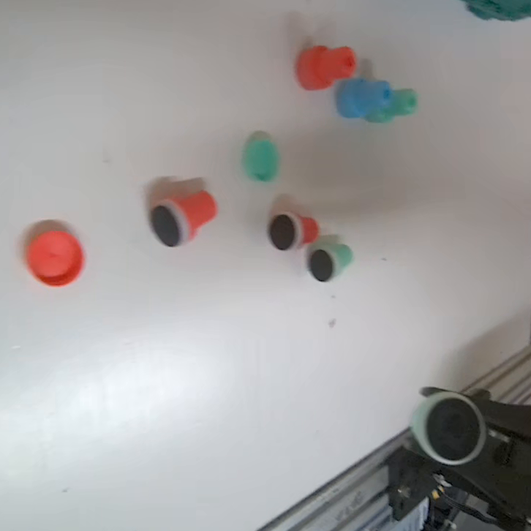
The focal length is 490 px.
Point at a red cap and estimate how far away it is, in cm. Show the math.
Location: (53, 251)
Opposite edges: (55, 230), (55, 286)
Apparent size = 286 - 230 = 56 px
Actual size: about 2.7 cm
Depth = focal length * actual size / apparent size = 490 * 2.7 / 56 = 23.6 cm
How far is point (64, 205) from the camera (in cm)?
24.8
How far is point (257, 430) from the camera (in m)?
0.361
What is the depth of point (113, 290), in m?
0.272
